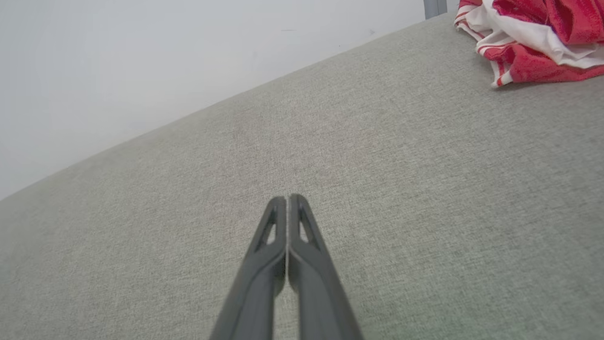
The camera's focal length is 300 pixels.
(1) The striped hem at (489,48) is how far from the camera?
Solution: around 252 millimetres
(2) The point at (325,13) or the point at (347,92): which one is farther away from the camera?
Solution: the point at (325,13)
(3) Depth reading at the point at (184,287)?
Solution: around 201 millimetres
